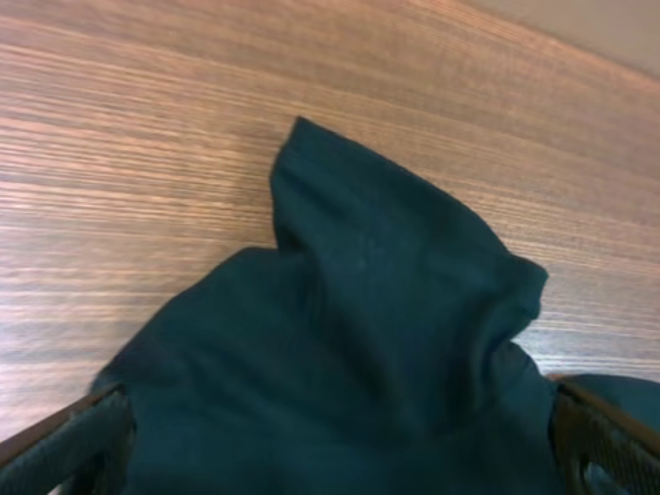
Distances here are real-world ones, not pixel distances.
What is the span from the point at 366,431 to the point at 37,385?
12.7 centimetres

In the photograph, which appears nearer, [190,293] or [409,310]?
[190,293]

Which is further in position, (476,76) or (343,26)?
(476,76)

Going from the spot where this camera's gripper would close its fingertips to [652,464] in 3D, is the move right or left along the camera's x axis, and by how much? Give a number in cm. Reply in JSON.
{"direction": "right", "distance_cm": 4.5}

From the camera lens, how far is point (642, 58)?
13.48 inches

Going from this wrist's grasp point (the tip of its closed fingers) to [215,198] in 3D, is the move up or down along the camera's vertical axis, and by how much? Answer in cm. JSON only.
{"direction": "up", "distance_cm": 5.5}

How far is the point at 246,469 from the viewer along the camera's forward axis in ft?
0.57

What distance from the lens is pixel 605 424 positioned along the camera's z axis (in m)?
0.07

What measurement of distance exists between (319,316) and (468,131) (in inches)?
5.83

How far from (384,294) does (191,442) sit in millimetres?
102

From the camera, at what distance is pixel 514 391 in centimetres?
22.0

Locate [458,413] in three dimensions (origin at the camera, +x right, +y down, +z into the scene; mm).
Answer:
(61, 79, 209)

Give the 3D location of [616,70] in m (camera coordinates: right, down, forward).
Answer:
(0.225, -0.139, 0.339)

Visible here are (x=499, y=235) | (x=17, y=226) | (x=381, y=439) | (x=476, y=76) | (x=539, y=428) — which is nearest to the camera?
(x=17, y=226)

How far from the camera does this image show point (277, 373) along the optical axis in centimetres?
18.4

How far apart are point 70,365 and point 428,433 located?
0.15 m

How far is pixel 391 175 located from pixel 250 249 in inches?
3.17

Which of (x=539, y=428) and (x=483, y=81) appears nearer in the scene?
(x=539, y=428)

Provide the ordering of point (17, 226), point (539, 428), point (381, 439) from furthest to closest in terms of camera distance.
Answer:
point (539, 428)
point (381, 439)
point (17, 226)

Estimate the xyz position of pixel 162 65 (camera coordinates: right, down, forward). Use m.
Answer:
(-0.076, -0.083, 0.206)

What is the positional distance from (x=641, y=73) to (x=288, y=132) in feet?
1.04

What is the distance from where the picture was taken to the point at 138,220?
0.18 metres

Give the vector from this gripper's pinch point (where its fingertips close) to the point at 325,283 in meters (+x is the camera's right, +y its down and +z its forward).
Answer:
(-0.005, -0.018, 0.103)

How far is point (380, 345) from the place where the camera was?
7.92 inches

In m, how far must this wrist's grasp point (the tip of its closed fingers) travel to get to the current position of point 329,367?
0.10

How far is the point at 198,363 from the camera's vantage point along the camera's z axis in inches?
6.84

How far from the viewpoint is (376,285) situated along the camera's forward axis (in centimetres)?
21.1
